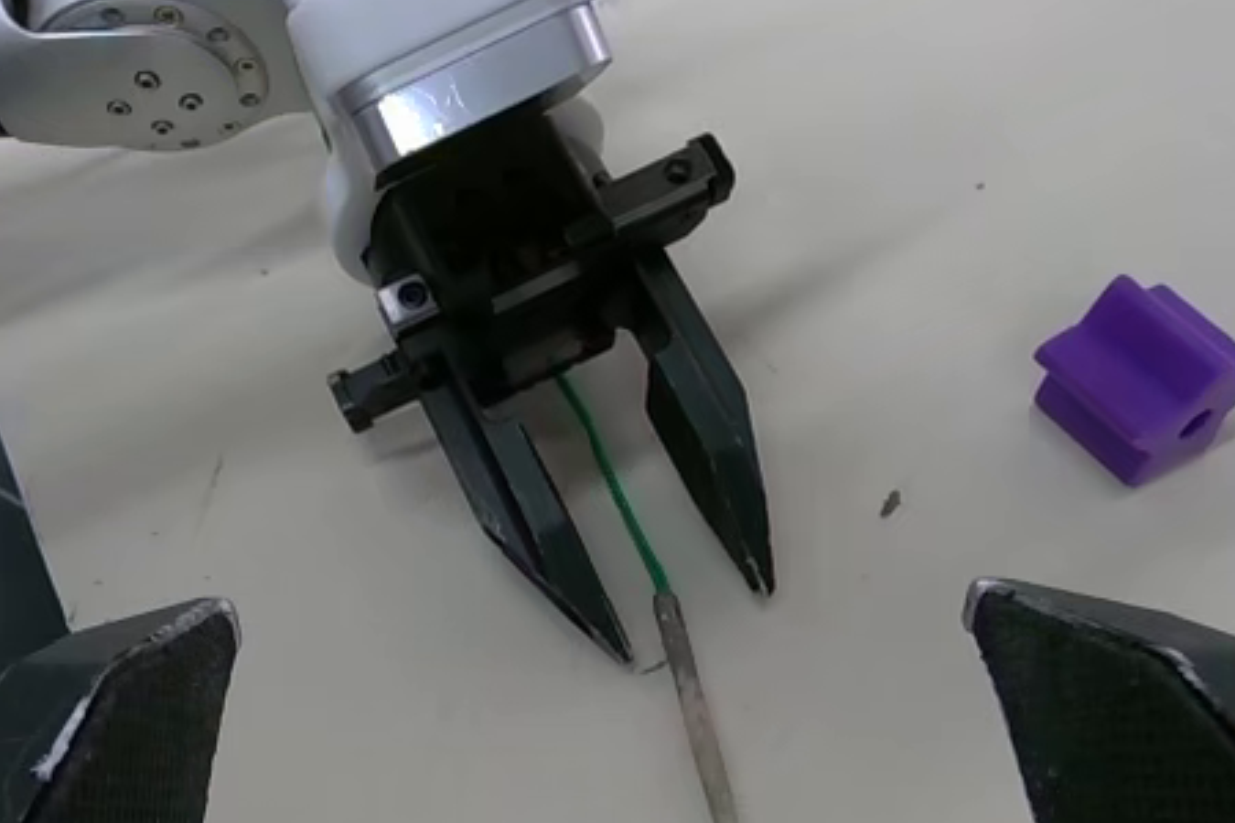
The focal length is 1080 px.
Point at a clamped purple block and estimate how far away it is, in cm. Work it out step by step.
Pixel: (1145, 377)
Endpoints: (1077, 324), (1212, 438)
Size in pixels = √((1212 − 1077)² + (438 − 324)²) = 177 px
Real size ≈ 3.5 cm
Depth = focal length × real size / size in pixels = 1080 × 3.5 / 177 = 21.4 cm
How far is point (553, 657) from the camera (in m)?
0.217
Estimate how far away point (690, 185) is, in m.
0.209
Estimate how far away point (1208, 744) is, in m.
0.069
